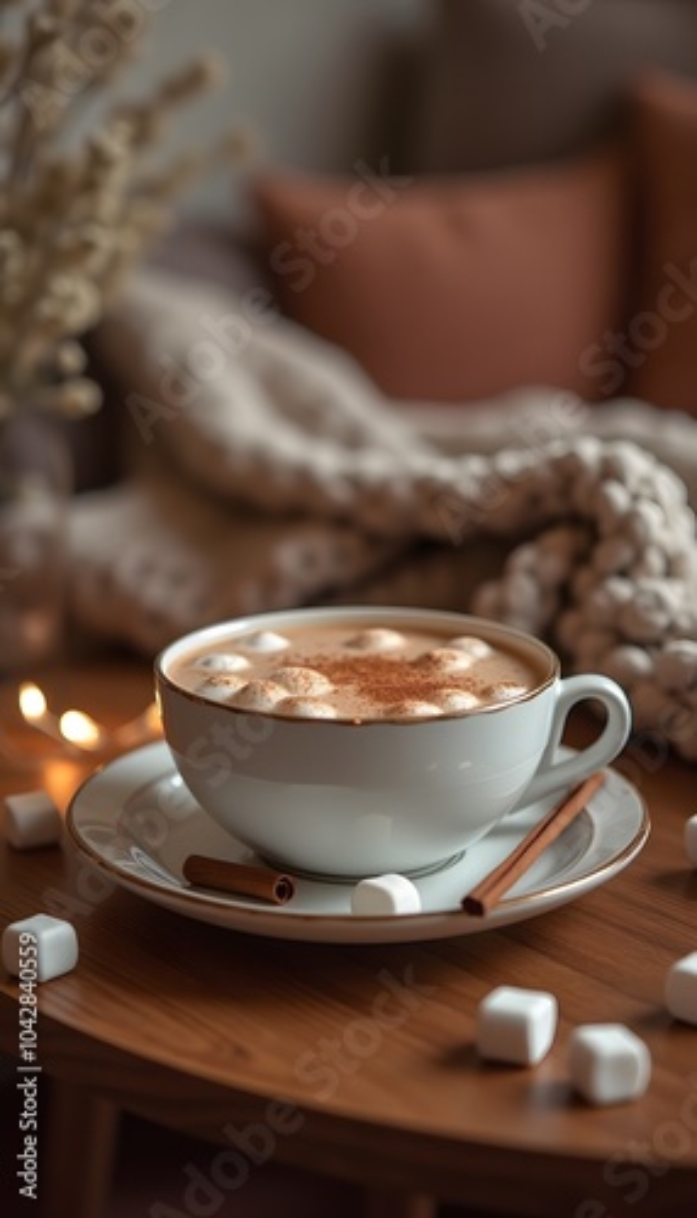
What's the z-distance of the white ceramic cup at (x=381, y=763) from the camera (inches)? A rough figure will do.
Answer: About 26 inches.
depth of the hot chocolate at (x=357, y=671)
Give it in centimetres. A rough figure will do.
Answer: I'd estimate 71 centimetres.
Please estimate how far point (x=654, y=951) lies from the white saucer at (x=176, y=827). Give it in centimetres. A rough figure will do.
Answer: Just about 14 centimetres.
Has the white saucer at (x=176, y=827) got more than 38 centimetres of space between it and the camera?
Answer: yes
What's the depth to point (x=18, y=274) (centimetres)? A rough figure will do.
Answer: I'd estimate 88 centimetres.
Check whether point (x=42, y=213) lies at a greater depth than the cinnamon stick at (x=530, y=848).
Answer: yes
